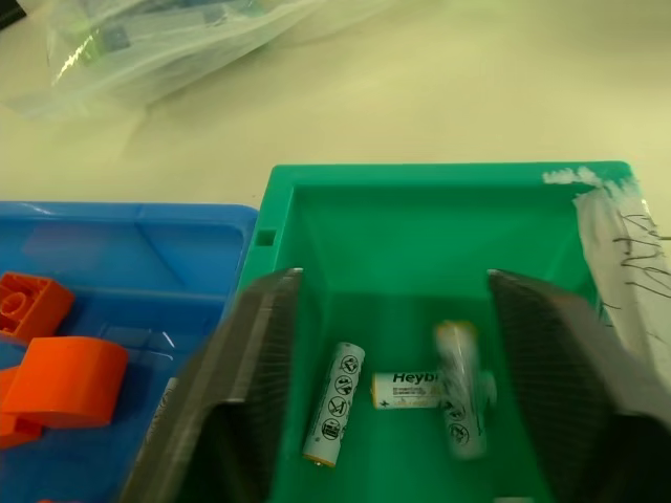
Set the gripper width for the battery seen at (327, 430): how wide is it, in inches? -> Approximately 0.5 inches.
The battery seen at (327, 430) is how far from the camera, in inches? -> It's roughly 6.6 inches from the lens.
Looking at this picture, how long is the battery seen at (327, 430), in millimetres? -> Around 50 millimetres long.
